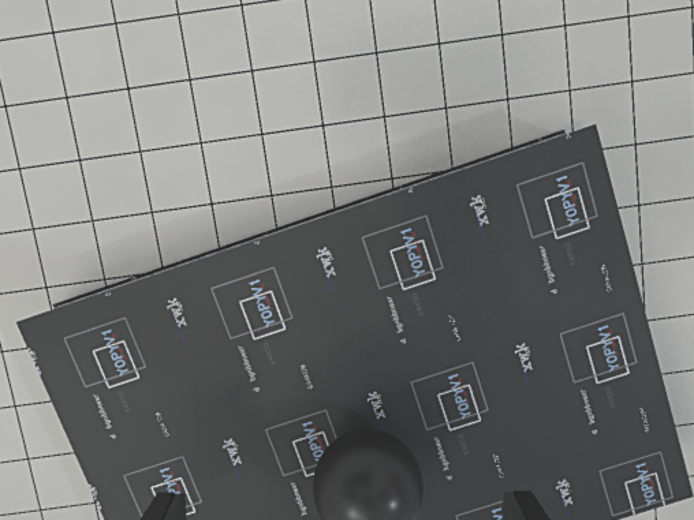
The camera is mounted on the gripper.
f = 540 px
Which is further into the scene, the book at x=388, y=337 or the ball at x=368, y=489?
My answer is the book.
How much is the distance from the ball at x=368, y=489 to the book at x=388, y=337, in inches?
About 2 in, straight-line.
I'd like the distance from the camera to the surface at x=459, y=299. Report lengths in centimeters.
21 cm.
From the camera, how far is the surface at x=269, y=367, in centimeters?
That's 21 cm.
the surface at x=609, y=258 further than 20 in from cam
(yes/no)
no
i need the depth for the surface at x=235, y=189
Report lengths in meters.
Somewhere near 0.22 m.
